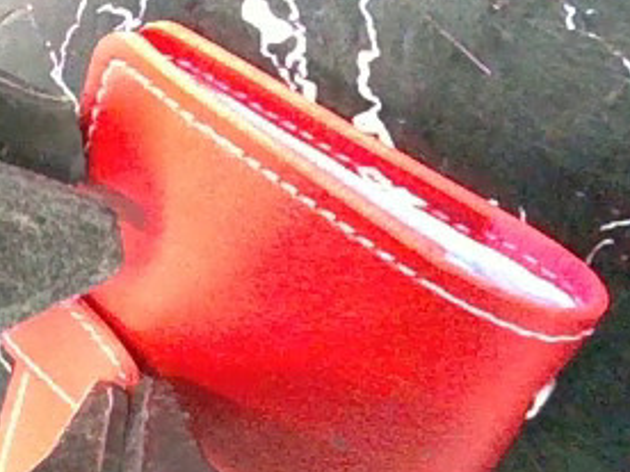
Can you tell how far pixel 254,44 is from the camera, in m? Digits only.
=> 0.141
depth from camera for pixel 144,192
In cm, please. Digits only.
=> 14.2
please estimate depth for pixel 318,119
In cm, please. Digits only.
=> 13.6
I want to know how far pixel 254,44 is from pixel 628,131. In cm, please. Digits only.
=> 5.1
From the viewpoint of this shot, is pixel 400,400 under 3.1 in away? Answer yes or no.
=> no
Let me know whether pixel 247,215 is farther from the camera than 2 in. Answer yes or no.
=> yes
